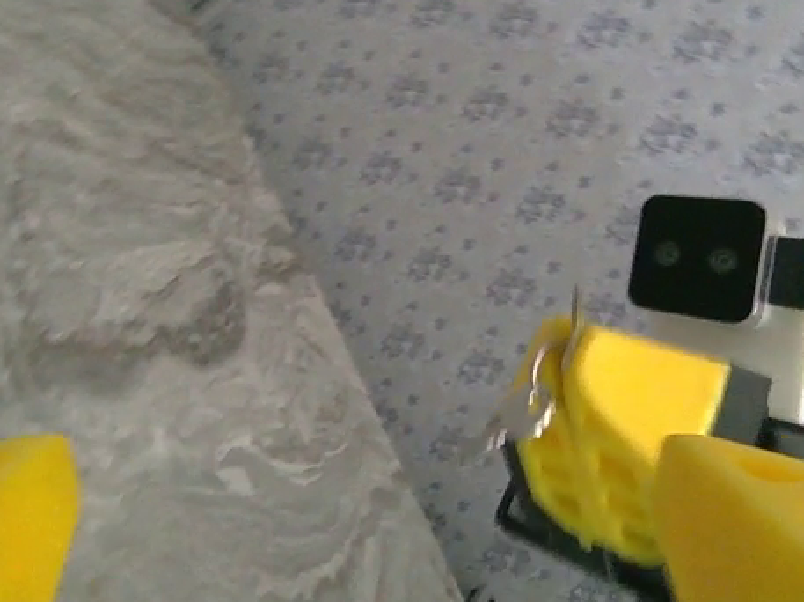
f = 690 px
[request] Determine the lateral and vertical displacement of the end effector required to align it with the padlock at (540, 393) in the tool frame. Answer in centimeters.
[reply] 4.2 cm right, then 3.5 cm down
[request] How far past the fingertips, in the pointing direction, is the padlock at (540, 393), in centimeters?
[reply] 5.8 cm
